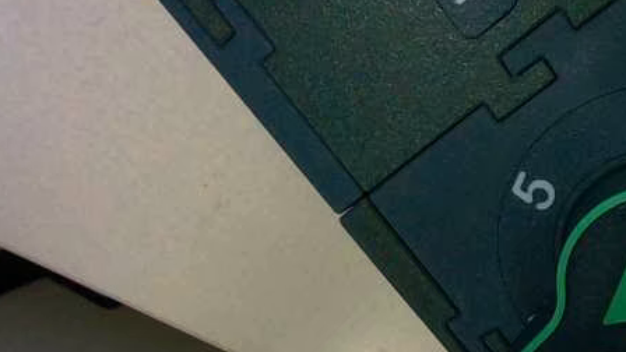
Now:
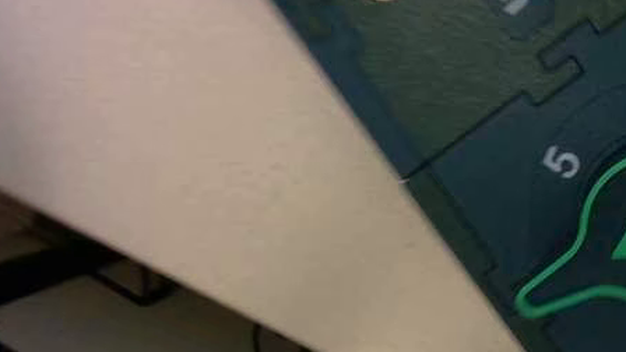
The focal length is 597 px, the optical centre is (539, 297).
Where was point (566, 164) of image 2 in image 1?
[539, 193]
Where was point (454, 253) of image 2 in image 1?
[408, 300]
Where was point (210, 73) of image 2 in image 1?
[129, 69]
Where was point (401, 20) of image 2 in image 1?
[321, 15]
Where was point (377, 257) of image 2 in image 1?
[338, 275]
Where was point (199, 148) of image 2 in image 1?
[126, 156]
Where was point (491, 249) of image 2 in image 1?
[452, 295]
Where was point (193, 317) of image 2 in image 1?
hidden
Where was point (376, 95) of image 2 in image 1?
[298, 111]
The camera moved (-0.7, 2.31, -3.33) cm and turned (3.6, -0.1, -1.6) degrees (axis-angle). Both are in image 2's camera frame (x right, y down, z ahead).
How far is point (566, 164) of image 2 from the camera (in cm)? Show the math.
In image 1: (539, 193)
Lens distortion: small
Without the rotation = (539, 193) rotated by (-3.6, 0.1, 1.6) degrees = (542, 231)
Shift in y = 231 − 164 = 67 px
Pixels from centre = 231 − 297 = -66 px
Depth = (focal length × move down − pixels from centre × move ahead) ÷ shift = (597 × 2.31 − (-66) × (-3.33)) ÷ 67 = (1379.07 − 219.78) ÷ 67 = 1159.29 ÷ 67 = 17.3 cm
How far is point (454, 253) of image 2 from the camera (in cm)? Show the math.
In image 1: (408, 300)
Lens distortion: small
Without the rotation = (408, 300) rotated by (-3.6, 0.1, 1.6) degrees = (408, 334)
Shift in y = 334 − 253 = 81 px
Pixels from centre = 334 − 297 = 37 px
Depth = (focal length × move down − pixels from centre × move ahead) ÷ shift = (597 × 2.31 − 37 × (-3.33)) ÷ 81 = (1379.07 − (-123.21)) ÷ 81 = 1502.28 ÷ 81 = 18.5 cm
